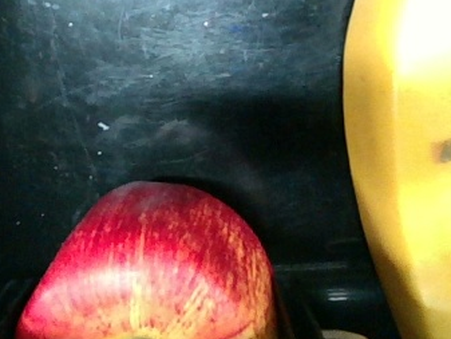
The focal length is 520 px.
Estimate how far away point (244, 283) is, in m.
0.129
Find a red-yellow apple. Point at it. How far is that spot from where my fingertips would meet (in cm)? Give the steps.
Where the fingertips would meet: at (154, 298), depth ≈ 16.4 cm
Red-yellow apple: at (149, 316), depth ≈ 11.9 cm
Ahead = object depth − fingertip depth = 11.9 − 16.4 = -4.5 cm
Right of the fingertips ≈ 0.2 cm
Down from the fingertips ≈ -1.3 cm
Straight-line distance = √(ahead² + right² + down²) = √((-4.5)² + 0.2² + (-1.3)²) = 4.7 cm
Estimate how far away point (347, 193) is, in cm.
17.2
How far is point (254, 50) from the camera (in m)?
0.167
